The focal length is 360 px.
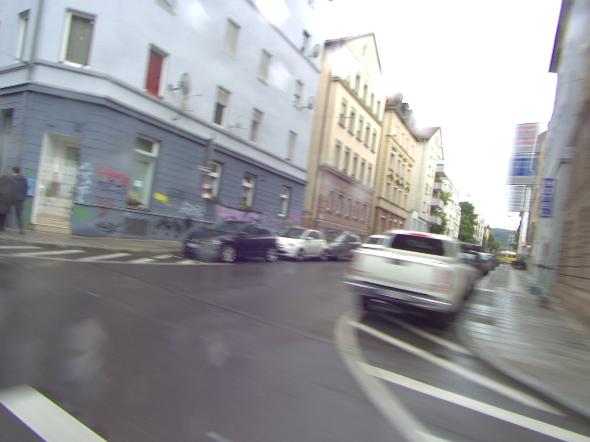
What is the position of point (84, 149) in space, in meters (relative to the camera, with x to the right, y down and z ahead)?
(-7.09, -2.33, 12.37)

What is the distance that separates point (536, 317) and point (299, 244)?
371 inches

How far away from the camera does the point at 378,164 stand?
39.2 m

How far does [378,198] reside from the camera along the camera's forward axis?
127 feet

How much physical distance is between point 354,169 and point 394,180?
1167cm

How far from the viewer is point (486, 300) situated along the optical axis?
444 inches

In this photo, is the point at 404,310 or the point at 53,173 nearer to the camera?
the point at 404,310

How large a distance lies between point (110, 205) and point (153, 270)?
545 centimetres

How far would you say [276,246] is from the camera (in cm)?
1490

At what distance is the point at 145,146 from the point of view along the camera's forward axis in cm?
1474

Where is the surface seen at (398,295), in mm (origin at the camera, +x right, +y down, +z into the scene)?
(1822, 1273, 6369)

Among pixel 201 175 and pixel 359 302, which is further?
pixel 201 175

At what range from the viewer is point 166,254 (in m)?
12.3

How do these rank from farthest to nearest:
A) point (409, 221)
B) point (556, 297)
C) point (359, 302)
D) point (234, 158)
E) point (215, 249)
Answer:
point (409, 221) > point (234, 158) > point (556, 297) > point (215, 249) > point (359, 302)

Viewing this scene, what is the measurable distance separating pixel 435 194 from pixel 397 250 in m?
59.7

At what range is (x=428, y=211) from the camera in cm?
5923

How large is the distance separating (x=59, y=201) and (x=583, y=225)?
1654 centimetres

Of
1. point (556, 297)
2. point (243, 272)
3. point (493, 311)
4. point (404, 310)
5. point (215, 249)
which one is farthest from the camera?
point (556, 297)

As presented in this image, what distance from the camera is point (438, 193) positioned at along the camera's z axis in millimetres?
63784

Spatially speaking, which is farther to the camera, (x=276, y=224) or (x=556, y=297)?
(x=276, y=224)

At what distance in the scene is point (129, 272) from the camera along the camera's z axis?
832 centimetres

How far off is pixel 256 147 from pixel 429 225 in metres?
48.8

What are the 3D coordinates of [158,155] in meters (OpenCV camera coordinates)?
(-5.47, -2.54, 14.67)
